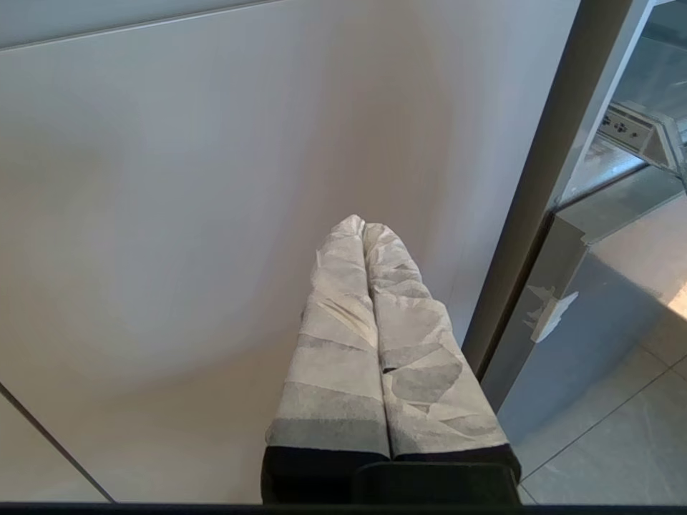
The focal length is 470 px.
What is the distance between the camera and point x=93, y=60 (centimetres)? 23.0 cm
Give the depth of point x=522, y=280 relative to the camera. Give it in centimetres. 68.7 cm
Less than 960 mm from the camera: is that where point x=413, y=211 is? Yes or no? yes
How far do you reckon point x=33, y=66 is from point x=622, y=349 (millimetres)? 1314 mm
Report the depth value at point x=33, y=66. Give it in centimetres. 21.7 cm
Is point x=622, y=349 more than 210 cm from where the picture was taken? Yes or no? no
